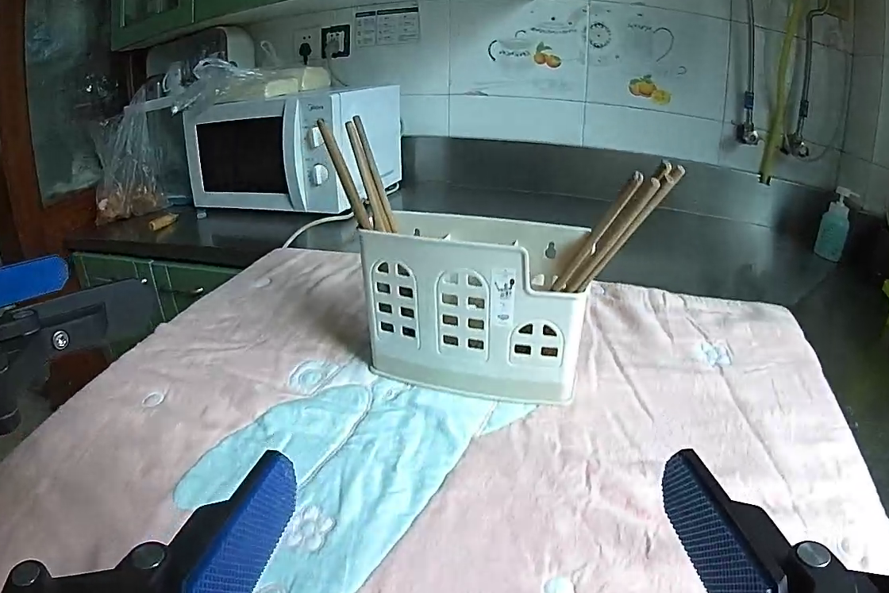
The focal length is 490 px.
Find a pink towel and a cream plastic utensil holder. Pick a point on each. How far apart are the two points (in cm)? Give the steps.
Pink towel: pixel (557, 576), depth ≈ 27.6 cm
Cream plastic utensil holder: pixel (470, 313), depth ≈ 40.0 cm
Gap in the image plane ≈ 17.7 cm
Depth gap = 40.0 - 27.6 = 12.4 cm
Total distance = √(gap in the image plane² + depth gap²) = √(17.7² + 12.4²) = 21.6 cm
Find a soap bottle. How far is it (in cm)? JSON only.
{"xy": [833, 225], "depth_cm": 82.9}
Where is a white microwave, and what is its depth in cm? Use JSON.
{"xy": [291, 150], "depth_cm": 86.7}
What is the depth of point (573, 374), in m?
0.418
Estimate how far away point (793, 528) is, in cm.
28.5
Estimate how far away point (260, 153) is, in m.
0.913
